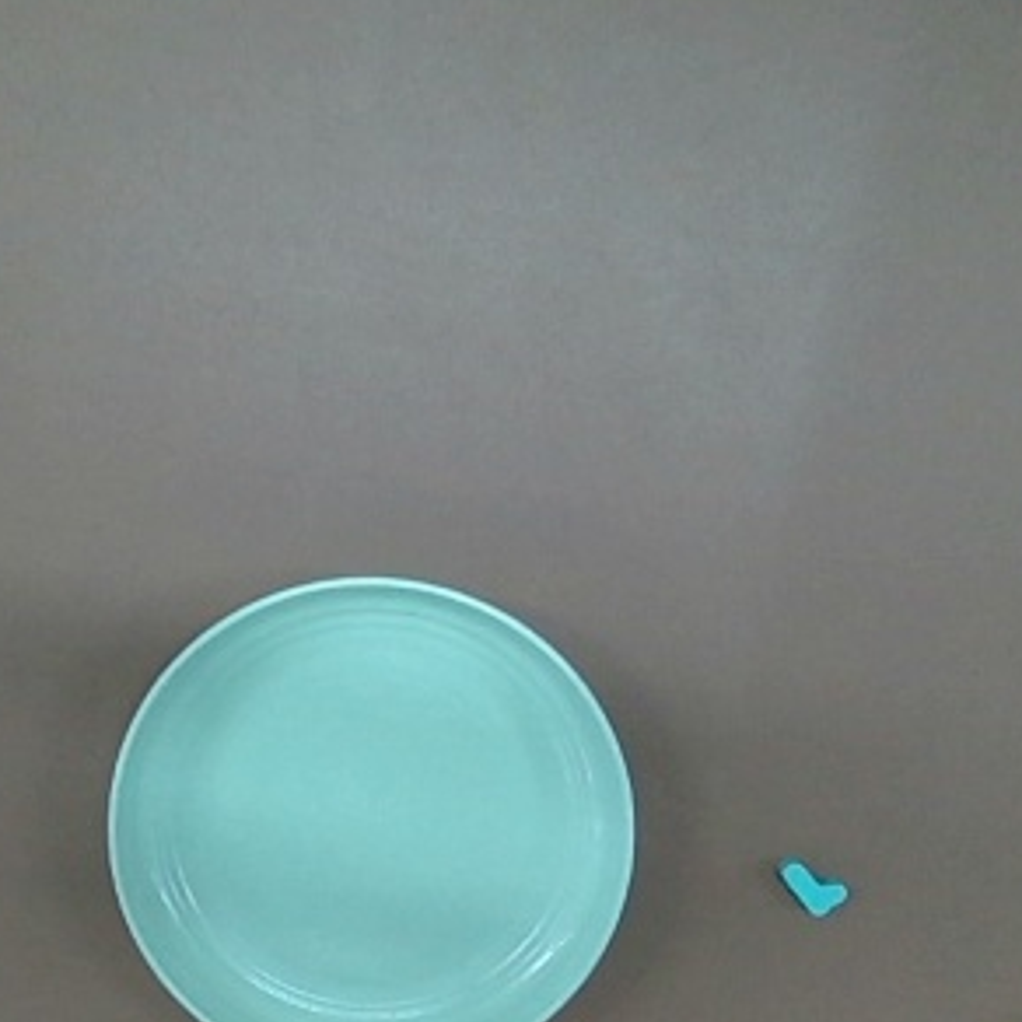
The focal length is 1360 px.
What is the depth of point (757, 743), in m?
0.53
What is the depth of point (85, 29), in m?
0.48
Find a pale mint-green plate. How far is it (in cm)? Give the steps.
Position in the image: (376, 806)
Opposite edges: (110, 829), (631, 829)
Span in the image = 631 - 110 = 521 px
Real span ≈ 19.8 cm
Distance from the camera = focal length * real span / span in the image = 1360 * 19.8 / 521 = 51.7 cm
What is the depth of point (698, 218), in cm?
49.0
